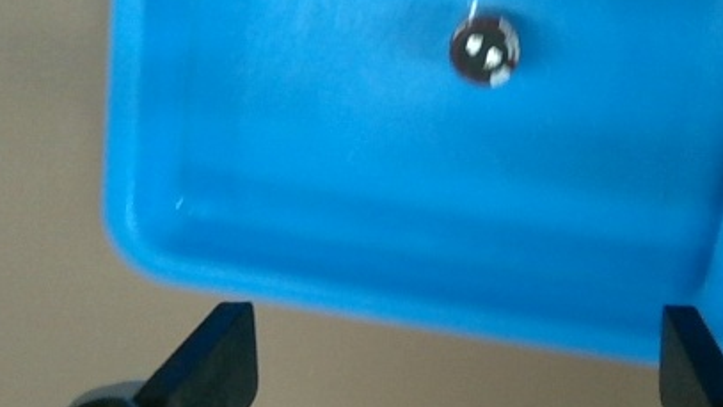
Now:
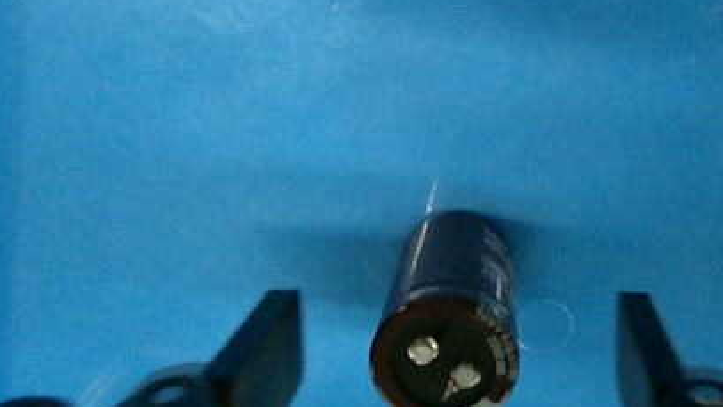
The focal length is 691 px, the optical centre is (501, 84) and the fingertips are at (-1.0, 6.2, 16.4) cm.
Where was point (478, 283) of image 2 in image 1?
[499, 18]
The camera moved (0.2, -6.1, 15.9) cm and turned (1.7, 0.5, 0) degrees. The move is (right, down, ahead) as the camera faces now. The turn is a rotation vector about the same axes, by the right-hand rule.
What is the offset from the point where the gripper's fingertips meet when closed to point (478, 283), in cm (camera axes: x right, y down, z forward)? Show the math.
Match in image 1: (499, 18)
Lens distortion: small
With the camera's turn undone = (499, 18) rotated by (-1.7, -0.5, 0) degrees = (493, 39)
Parallax in y = 39 - 283 = -244 px
Pixels from centre = 39 - 84 = -45 px
Depth = (focal length * move down - pixels from centre * move ahead) / parallax = (691 * (-6.1) - (-45) * 15.9) / (-244) = (-4215.1 - (-715.5)) / (-244) = -3499.6 / (-244) = 14.3 cm
Right of the camera = (x - centre x) * depth / focal length = (478 - 501) * 14.3 / 691 = -0.5 cm
Down from the camera = (y - centre y) * depth / focal length = (283 - 84) * 14.3 / 691 = 4.1 cm
Offset = (right, down, depth) - fingertips = (-0.5, 4.1, 14.3) - (-1.0, 6.2, 16.4) = (0.5, -2.1, -2.1) cm
Would closing now pinch that exact spot? no
